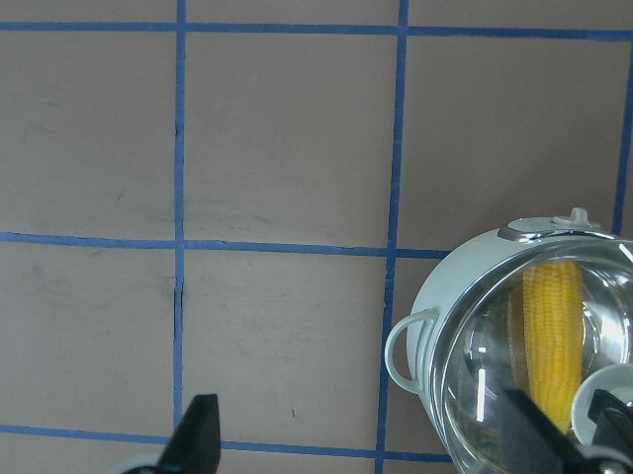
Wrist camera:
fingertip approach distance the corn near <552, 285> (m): 0.251
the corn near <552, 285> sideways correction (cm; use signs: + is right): +19.7
